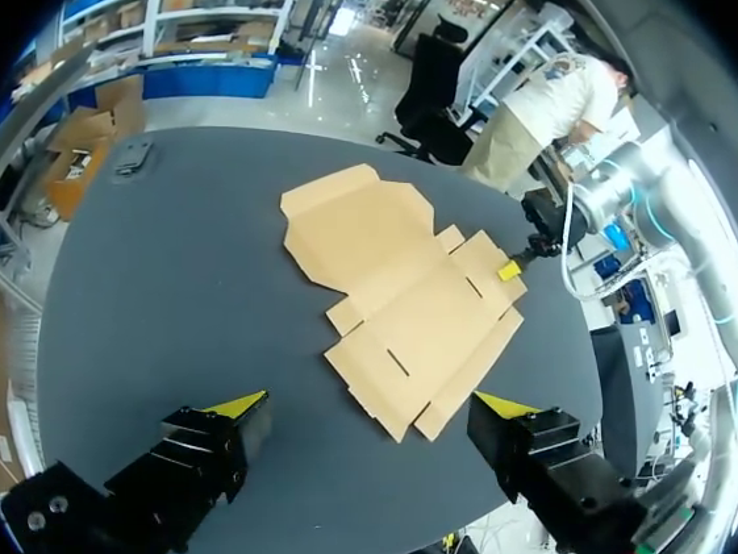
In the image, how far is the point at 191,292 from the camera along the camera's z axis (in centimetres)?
28.0

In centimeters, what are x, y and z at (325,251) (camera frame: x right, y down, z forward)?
(-6.0, -3.5, 38.0)

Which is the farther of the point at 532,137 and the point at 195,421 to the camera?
the point at 532,137

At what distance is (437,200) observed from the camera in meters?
0.545

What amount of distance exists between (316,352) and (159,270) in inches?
8.88

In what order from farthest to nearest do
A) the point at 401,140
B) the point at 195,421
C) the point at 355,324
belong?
the point at 401,140 → the point at 355,324 → the point at 195,421

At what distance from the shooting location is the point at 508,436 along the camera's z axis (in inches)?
2.91

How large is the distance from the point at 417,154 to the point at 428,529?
1.832 metres

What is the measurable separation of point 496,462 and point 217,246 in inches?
14.19

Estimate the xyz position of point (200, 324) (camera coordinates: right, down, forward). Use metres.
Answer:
(-0.191, 0.050, 0.269)

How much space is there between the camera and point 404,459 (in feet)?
0.939

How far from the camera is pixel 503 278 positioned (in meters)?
0.492

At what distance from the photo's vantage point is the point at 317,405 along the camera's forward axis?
0.281 meters

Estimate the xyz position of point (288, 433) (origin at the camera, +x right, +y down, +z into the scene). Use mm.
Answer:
(-87, 167, 254)

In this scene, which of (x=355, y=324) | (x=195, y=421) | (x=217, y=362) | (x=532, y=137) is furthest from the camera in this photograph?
(x=532, y=137)

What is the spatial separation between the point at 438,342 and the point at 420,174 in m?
0.367

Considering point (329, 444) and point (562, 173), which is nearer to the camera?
point (329, 444)

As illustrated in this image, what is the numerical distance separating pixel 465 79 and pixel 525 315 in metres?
3.156

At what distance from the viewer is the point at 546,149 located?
1381mm

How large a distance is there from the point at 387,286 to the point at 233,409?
319 millimetres

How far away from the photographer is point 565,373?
0.488 metres

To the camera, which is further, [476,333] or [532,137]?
[532,137]

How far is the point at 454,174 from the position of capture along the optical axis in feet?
2.078
